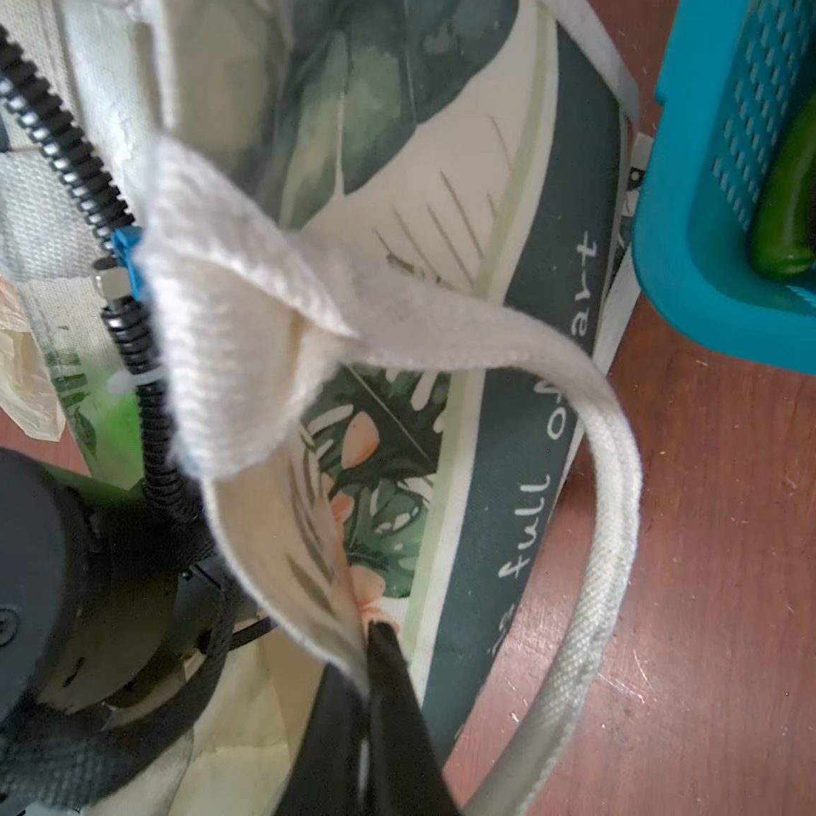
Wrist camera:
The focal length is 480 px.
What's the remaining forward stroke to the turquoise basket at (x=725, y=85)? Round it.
9 centimeters forward.
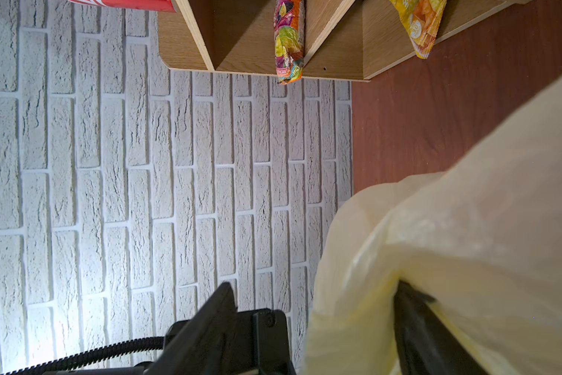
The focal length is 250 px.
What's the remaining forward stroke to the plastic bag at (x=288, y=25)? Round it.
33 centimeters forward.
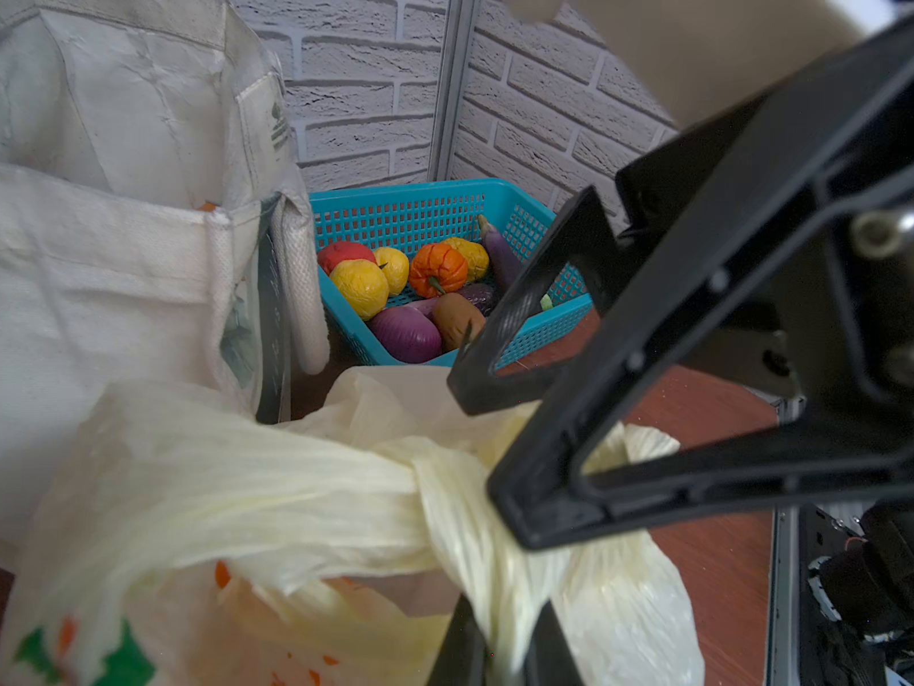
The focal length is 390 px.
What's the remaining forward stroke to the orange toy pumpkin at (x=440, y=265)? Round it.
42 centimeters forward.
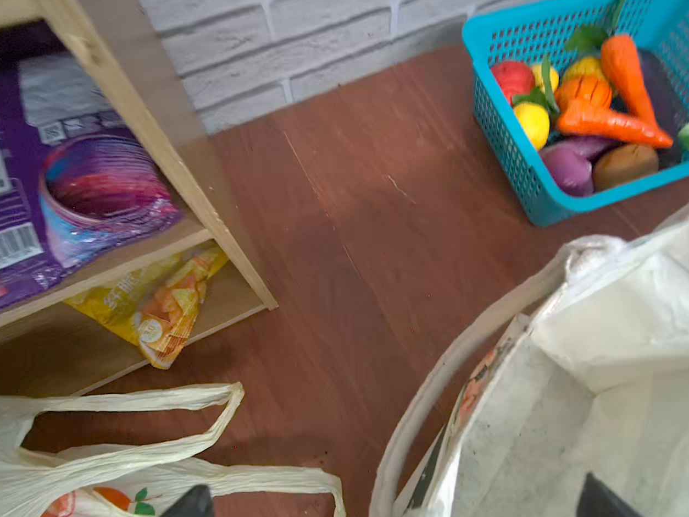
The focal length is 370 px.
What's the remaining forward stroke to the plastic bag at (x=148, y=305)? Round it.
26 centimeters forward.
